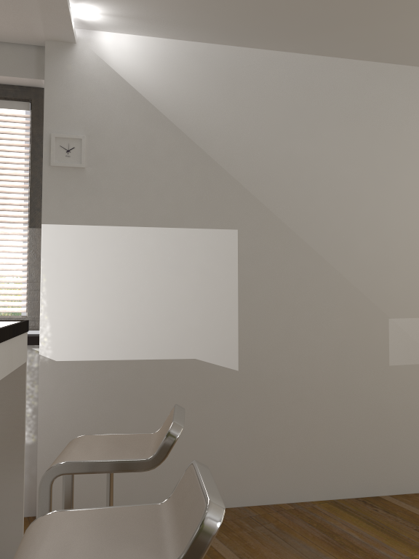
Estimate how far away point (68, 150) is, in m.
3.589
